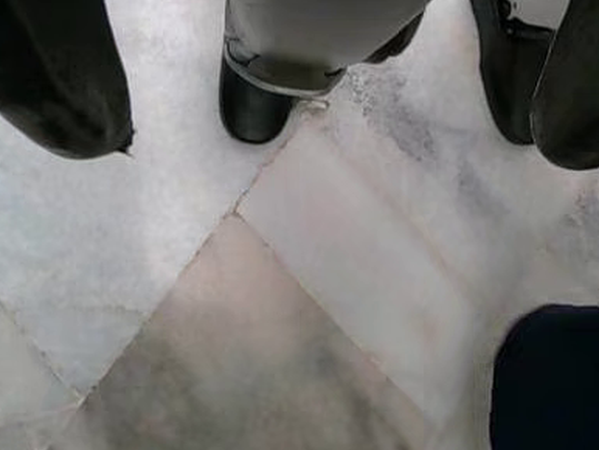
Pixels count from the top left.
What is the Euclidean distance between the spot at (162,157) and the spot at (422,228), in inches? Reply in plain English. Measured point to point, the spot at (162,157) and the spot at (422,228) are 10.6 in apart.
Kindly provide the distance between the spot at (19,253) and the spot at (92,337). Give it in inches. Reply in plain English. distance from the spot at (19,253) to the spot at (92,337) is roughly 4.1 in
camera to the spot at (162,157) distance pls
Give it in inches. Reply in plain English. Seen from the camera, the spot at (162,157) lies at a depth of 23.7 in.
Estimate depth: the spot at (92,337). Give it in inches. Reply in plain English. Relative to the camera, the spot at (92,337) sits at a depth of 23.7 in.
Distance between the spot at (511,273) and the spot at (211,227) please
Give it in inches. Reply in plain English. From the spot at (511,273) to the spot at (211,227) it is 12.3 in.
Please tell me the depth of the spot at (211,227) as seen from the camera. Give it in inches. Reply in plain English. Along the camera's viewing axis, the spot at (211,227) is 24.0 in out.
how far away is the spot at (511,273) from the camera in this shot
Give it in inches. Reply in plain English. The depth of the spot at (511,273) is 25.5 in.
